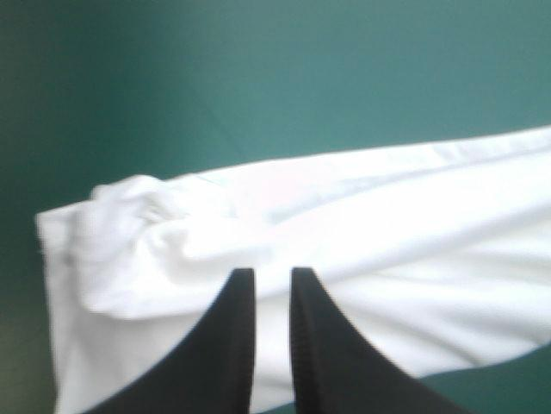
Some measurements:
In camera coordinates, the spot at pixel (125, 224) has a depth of 25cm.
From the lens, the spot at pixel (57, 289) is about 24cm away.
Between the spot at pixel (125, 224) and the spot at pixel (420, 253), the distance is 19cm.
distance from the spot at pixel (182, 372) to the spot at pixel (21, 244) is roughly 22cm
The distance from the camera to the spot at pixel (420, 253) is 28cm.
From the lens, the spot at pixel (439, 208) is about 29cm away.
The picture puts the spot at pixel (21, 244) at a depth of 25cm.
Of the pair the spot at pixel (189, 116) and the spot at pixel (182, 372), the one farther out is the spot at pixel (189, 116).
